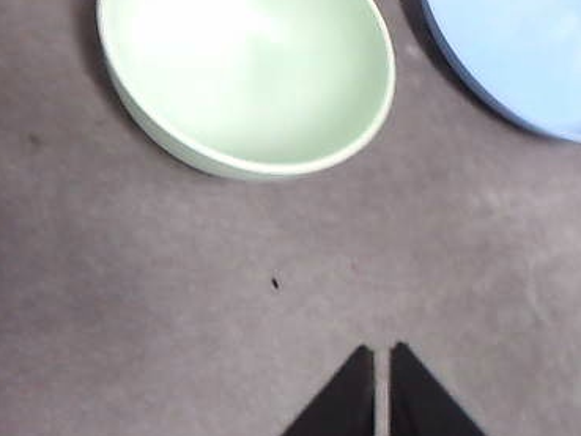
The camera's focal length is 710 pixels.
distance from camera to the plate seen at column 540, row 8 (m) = 0.484
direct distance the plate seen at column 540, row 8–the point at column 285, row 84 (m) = 0.220
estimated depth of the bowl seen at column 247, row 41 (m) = 0.385
